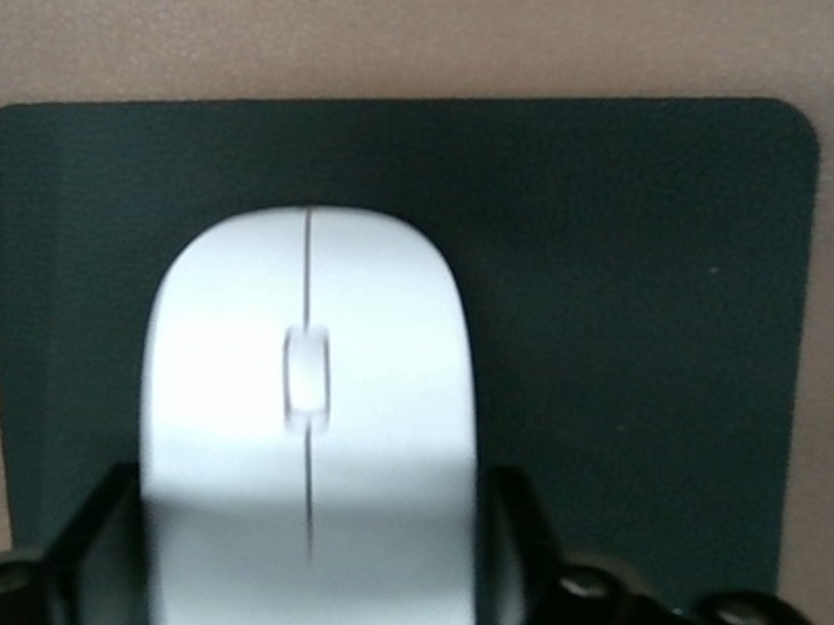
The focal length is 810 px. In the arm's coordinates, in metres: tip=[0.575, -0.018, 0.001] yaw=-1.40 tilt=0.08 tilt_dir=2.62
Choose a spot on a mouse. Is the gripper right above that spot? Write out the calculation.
Mouse: at (308, 446)
Where the gripper would land: (317, 530)
Error right in the image ~ 0.002 m
Error up in the image ~ 0.029 m
Image right, in the arm's axes = (cos(yaw), sin(yaw)) = (cos(-1.40), sin(-1.40)) = (0.170, -0.985)
Image up, in the arm's axes = (-sin(yaw), cos(yaw)) = (0.985, 0.170)
Move = error right * image right + error up * image up = 0.002 * (0.170, -0.985) + 0.029 * (0.985, 0.170) = (0.029, 0.003) m
Goal = tip + move = (0.575, -0.018) + (0.029, 0.003) = (0.604, -0.015) m
Distance to move = sqrt(0.029**2 + 0.003**2) = 0.029 m
Lined up (within 0.02 m)? 0.029 >= 0.02, so no
